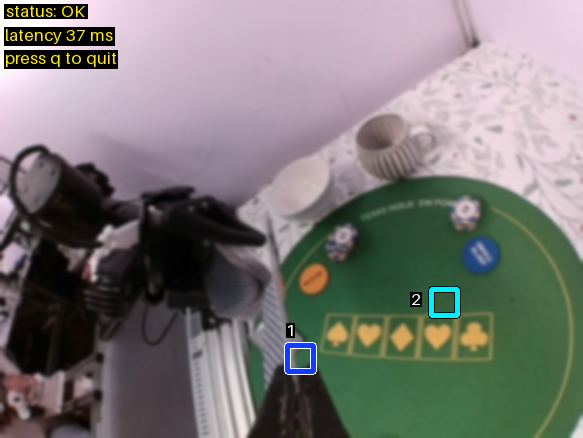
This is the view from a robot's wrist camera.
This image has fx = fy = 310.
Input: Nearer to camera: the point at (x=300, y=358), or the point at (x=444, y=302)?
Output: The point at (x=444, y=302).
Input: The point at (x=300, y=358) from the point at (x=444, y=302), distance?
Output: 8.3 in.
